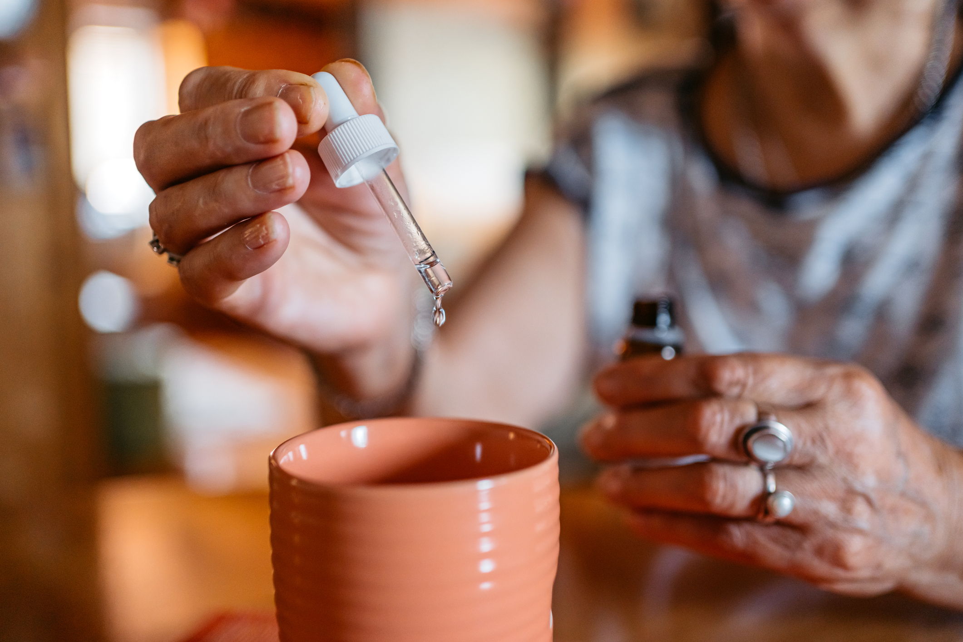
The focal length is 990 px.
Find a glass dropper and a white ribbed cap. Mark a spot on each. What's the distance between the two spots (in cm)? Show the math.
Glass dropper: pixel (368, 165), depth ≈ 33.8 cm
White ribbed cap: pixel (353, 139), depth ≈ 31.2 cm
Difference in the image plane ≈ 0.5 cm
Depth difference = 33.8 - 31.2 = 2.6 cm
Total distance = √(difference in the image plane² + depth difference²) = √(0.5² + 2.6²) = 2.6 cm
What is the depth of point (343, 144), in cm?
31.2
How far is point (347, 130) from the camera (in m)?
0.31
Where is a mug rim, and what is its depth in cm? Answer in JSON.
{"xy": [412, 486], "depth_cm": 25.0}
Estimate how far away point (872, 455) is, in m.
0.38
